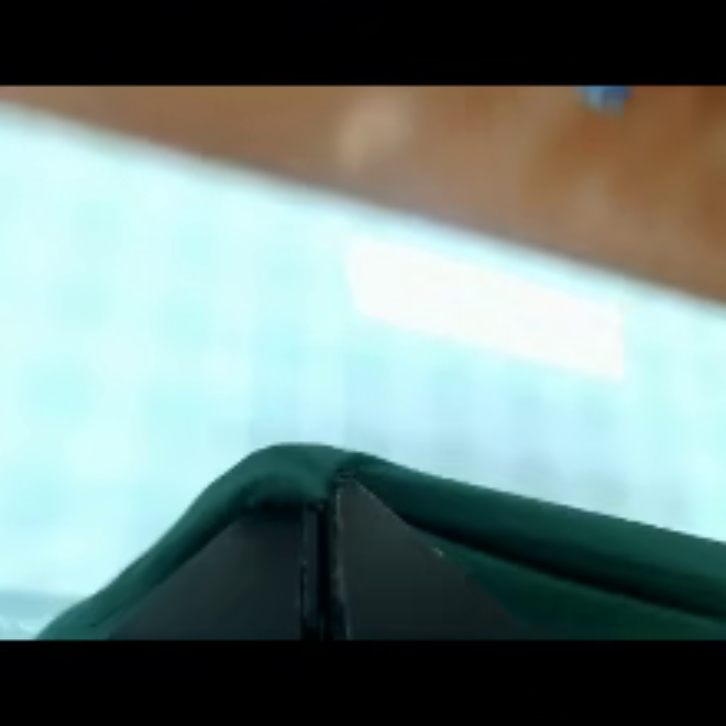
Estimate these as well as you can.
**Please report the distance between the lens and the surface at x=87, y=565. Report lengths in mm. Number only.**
467

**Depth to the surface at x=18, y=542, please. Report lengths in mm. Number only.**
457

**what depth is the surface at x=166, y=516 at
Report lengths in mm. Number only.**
501

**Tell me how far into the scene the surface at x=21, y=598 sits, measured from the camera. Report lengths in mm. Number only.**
444

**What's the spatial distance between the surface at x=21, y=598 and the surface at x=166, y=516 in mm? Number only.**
97

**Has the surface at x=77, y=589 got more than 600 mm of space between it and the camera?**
no

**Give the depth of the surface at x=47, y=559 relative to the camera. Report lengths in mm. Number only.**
460

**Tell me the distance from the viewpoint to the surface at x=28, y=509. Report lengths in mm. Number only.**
467

